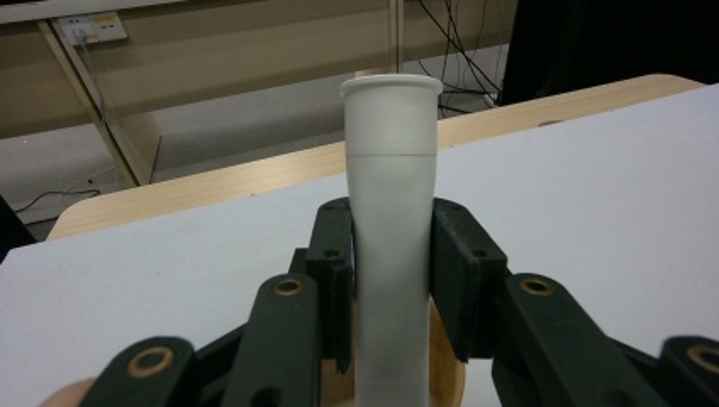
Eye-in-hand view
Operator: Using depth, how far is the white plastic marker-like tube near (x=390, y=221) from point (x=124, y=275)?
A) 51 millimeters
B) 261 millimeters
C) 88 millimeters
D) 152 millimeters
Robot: B)
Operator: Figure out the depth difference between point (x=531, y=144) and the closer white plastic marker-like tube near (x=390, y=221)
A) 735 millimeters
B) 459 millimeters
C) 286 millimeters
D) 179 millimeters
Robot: C)
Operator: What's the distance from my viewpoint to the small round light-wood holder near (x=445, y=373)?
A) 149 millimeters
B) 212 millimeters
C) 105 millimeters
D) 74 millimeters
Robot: C)
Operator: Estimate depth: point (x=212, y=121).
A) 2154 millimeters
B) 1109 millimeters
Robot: A)
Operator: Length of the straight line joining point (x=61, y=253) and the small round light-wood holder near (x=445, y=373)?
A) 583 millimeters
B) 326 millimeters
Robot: B)
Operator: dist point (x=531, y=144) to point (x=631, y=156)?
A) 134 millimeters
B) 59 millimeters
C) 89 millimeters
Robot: C)
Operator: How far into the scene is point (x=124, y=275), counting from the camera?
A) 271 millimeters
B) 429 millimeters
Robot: A)
